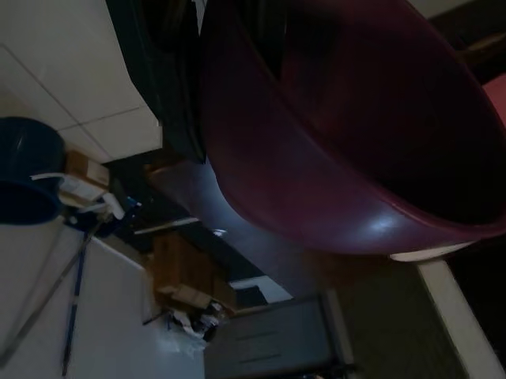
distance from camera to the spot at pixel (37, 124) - 1.04 m
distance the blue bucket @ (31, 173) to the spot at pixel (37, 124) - 0.20 m
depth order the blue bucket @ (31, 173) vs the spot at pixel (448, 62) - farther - The blue bucket @ (31, 173)
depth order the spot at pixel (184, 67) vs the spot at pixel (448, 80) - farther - The spot at pixel (448, 80)
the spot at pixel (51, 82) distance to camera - 0.94 m
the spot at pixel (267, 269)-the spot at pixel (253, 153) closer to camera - The spot at pixel (253, 153)
